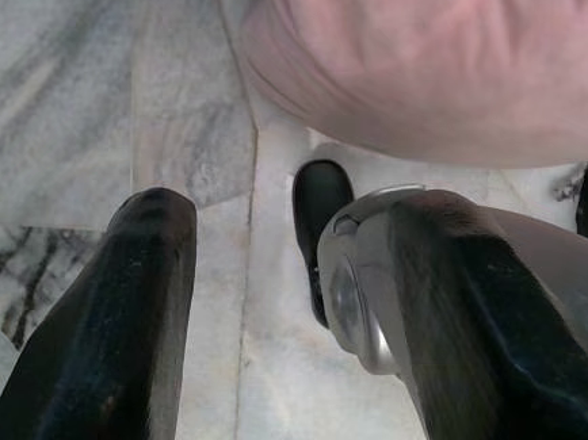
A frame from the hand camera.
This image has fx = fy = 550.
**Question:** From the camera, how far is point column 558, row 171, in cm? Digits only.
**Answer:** 63.4

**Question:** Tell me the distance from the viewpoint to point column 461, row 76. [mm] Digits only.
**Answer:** 323

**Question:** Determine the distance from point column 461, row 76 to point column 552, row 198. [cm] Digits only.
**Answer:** 37.9

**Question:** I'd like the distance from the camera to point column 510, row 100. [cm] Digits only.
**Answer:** 33.6

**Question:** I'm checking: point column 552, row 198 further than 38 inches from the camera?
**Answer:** no

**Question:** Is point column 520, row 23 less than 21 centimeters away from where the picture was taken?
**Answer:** no

